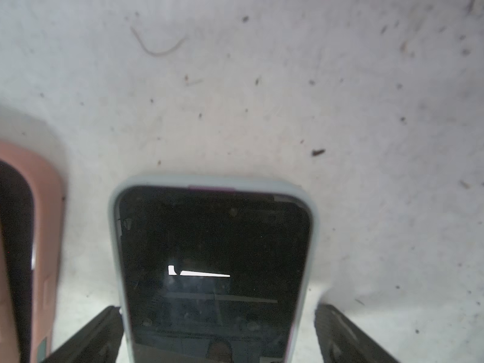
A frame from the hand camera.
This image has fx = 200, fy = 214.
(1) Q: fingertip offset to the phone at x=213, y=246 in gripper frame? Answer in a sentence.
Solution: The move is 0.4 centimeters to the left, 3.4 centimeters up and 0.0 centimeters back.
